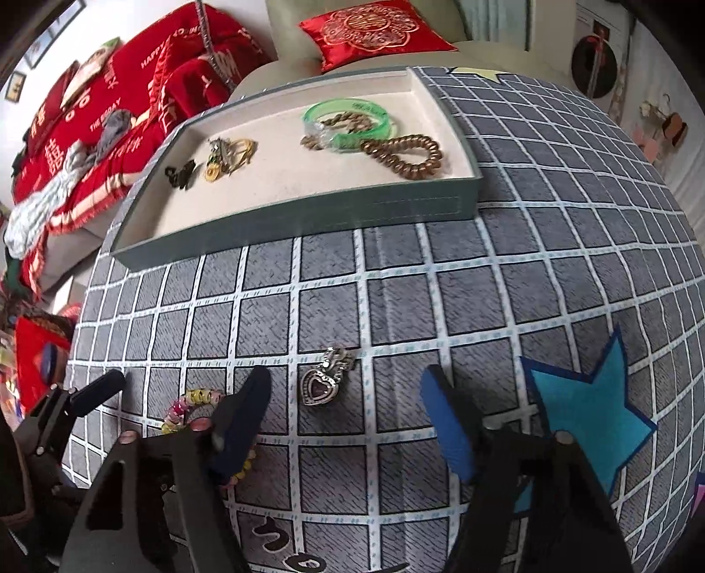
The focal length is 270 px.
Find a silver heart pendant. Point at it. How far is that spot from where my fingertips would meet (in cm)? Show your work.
Where the fingertips would meet: pixel (347, 375), depth ≈ 12.9 cm
Silver heart pendant: pixel (324, 384), depth ≈ 12.7 cm
Ahead = object depth − fingertip depth = 12.7 − 12.9 = -0.2 cm
Right of the fingertips ≈ -1.1 cm
Down from the fingertips ≈ 0.4 cm
Distance = √(ahead² + right² + down²) = √((-0.2)² + (-1.1)² + 0.4²) = 1.2 cm
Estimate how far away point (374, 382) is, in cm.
12.7
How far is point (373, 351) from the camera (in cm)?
13.3
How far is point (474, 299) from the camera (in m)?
0.133
